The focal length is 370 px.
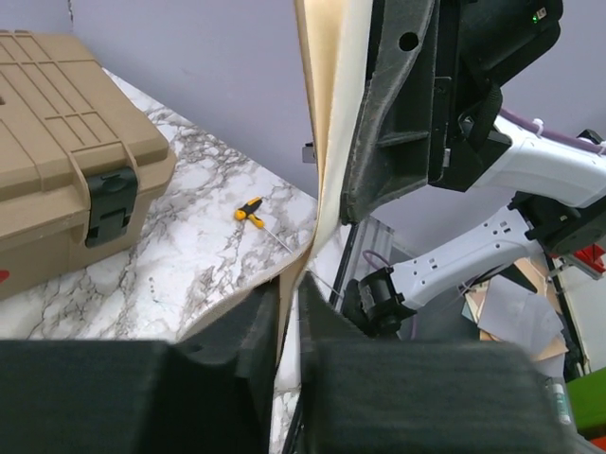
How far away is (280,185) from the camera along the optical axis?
0.816 metres

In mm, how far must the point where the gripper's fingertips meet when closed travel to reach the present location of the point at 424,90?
106

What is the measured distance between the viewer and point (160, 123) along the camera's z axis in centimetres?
75.7

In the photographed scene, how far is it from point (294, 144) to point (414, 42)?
2.173 feet

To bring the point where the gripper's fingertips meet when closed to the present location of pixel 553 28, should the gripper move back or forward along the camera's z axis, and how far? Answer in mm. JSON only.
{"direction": "forward", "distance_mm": 82}

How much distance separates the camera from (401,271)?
0.554 metres

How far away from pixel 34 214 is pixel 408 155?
0.338m

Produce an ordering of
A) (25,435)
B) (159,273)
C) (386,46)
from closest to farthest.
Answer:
(25,435)
(386,46)
(159,273)

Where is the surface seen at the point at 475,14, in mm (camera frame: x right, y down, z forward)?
(99, -127, 215)

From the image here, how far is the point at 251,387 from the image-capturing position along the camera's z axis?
0.066 meters

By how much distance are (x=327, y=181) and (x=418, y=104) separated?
0.082 meters

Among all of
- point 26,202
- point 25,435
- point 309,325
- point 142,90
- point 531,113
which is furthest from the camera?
point 142,90

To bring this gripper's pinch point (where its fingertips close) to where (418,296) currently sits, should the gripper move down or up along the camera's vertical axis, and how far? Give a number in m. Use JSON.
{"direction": "down", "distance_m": 0.075}

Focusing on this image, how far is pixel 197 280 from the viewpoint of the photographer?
58.3 cm

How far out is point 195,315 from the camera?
54.7cm

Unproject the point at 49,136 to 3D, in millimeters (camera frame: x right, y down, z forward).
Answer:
(-247, -91, 353)

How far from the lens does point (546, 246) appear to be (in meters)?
0.446

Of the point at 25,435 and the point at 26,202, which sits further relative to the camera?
the point at 26,202

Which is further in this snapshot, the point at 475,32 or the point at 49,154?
the point at 49,154

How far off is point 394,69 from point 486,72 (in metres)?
0.130

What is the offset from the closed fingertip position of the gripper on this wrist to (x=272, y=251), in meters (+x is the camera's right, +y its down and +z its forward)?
(-0.056, 0.018, 0.542)

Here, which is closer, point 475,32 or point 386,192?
point 386,192

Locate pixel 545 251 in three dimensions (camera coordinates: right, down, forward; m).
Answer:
(0.296, 0.024, 0.454)

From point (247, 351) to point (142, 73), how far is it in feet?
2.923

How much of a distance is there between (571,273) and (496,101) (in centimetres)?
311.5

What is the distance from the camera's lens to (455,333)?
78.2cm

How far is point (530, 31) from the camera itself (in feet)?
0.725
